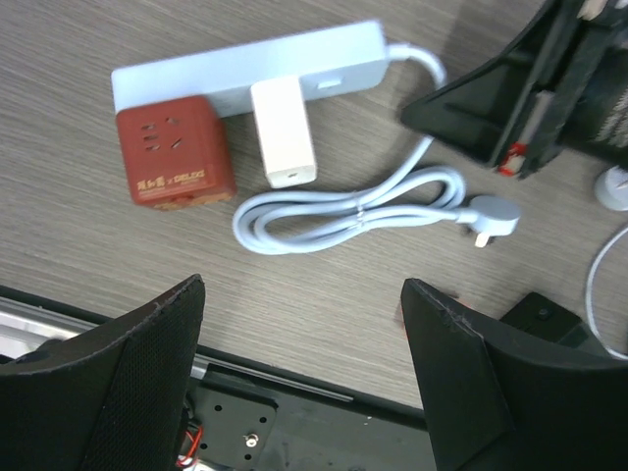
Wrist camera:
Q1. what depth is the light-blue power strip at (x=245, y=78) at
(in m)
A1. About 0.231 m.

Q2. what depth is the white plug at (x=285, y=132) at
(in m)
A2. About 0.230 m.

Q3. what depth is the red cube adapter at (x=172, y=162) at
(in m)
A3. About 0.222 m.

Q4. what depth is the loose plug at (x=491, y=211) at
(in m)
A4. About 0.292 m.

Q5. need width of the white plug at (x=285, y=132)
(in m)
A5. Looks like 0.030 m.

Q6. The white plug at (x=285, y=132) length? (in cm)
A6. 6.6 cm or so.

